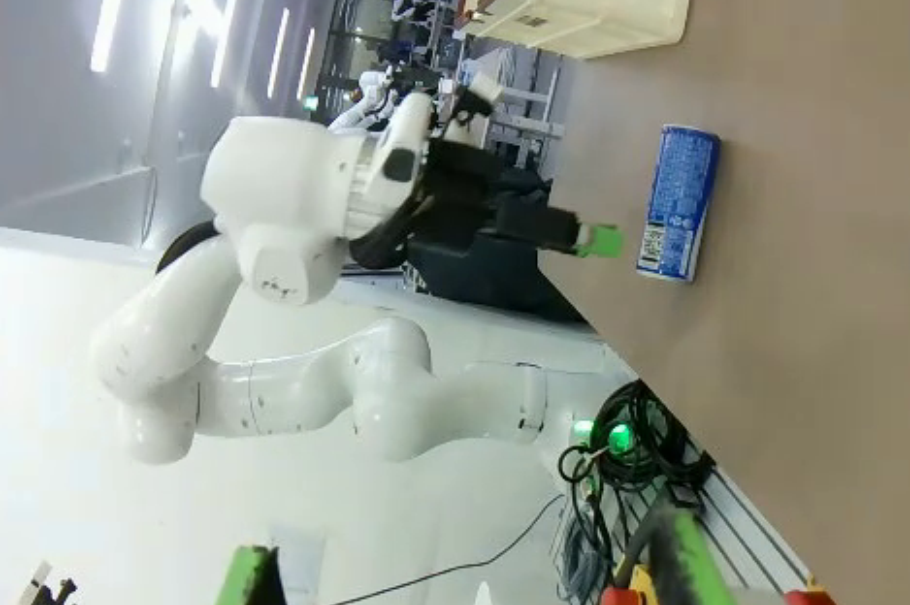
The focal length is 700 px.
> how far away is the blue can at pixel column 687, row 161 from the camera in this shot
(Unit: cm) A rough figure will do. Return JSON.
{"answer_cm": 56}
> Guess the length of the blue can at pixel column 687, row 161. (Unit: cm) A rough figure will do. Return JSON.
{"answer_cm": 13}
